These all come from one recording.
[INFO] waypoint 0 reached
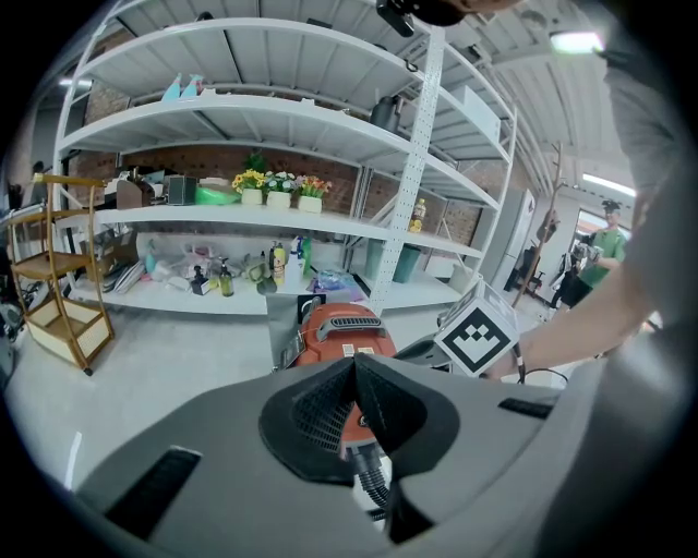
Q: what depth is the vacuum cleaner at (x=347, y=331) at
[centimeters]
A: 33
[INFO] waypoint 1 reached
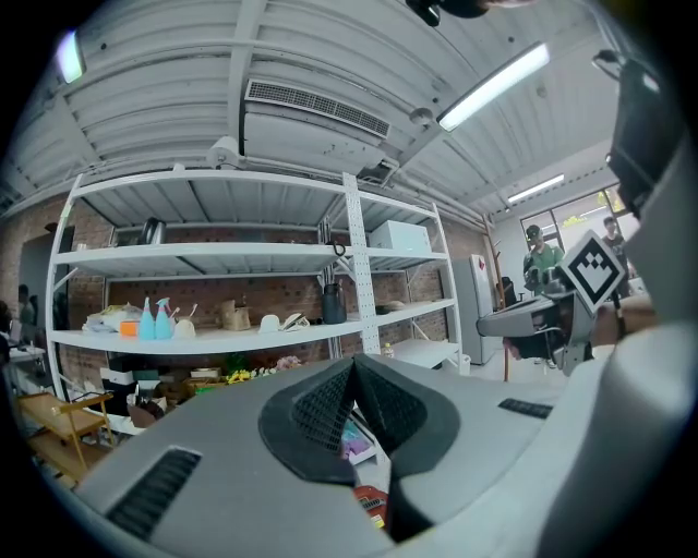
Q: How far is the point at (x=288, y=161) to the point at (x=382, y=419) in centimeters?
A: 192
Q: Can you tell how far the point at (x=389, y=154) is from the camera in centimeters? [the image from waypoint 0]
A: 75
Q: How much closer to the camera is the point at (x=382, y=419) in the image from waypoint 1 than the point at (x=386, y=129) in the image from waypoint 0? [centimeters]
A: 51
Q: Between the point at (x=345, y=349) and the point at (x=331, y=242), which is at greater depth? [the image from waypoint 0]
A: point at (x=331, y=242)
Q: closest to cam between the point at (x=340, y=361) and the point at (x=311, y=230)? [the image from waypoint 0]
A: point at (x=340, y=361)
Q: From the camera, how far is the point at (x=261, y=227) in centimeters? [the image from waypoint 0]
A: 113
